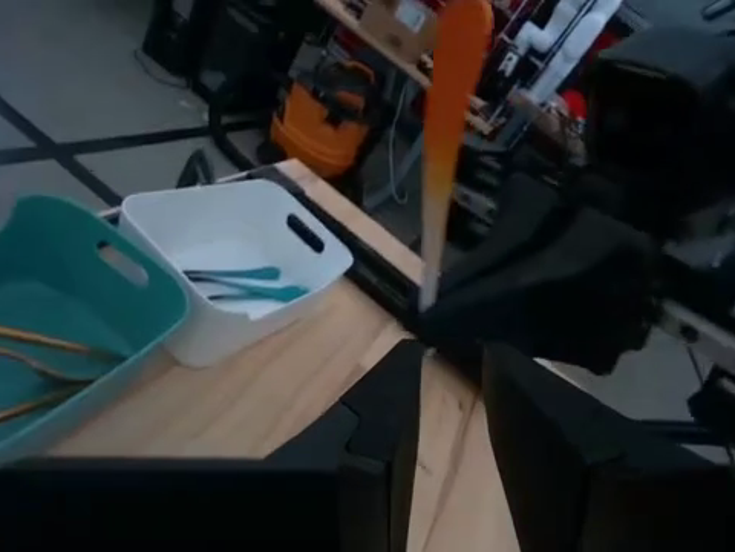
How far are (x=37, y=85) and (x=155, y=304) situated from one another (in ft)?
7.208

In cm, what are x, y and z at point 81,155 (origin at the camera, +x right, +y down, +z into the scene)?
(-104.0, -44.0, 190.6)

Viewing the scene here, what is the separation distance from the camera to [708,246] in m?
0.188

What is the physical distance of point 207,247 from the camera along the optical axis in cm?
52.6

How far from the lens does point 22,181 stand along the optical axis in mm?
1670

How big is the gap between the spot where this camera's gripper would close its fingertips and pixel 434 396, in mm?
472

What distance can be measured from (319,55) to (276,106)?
28.48 inches

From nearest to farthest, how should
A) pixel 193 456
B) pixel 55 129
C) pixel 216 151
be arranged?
1. pixel 193 456
2. pixel 55 129
3. pixel 216 151

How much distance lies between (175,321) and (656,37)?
0.329 m

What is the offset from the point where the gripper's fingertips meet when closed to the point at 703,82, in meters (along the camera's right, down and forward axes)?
(0.087, -0.082, 0.040)

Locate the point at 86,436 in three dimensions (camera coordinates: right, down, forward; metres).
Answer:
(-0.187, 0.107, 0.346)

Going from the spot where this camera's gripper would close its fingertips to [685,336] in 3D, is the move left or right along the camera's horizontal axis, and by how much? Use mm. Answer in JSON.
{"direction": "right", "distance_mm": 92}

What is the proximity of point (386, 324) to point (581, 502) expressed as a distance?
561 mm

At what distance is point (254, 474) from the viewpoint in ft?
0.116

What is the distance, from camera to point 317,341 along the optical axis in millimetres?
531

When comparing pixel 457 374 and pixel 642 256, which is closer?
pixel 642 256

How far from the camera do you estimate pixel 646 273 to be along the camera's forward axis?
0.158 meters

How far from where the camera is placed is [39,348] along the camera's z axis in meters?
0.366

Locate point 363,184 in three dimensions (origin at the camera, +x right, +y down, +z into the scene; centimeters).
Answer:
(-1.5, -52.2, 286.3)

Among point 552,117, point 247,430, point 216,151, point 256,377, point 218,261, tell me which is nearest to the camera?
point 247,430

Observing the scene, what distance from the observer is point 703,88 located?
148 millimetres

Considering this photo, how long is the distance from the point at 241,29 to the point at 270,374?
8.131 ft

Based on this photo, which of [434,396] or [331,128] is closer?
[434,396]

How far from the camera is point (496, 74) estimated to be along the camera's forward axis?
2314mm

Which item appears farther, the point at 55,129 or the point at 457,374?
the point at 55,129

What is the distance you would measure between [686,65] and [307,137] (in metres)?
2.459

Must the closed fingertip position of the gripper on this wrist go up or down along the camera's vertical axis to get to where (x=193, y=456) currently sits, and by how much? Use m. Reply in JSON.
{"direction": "down", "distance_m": 0.111}
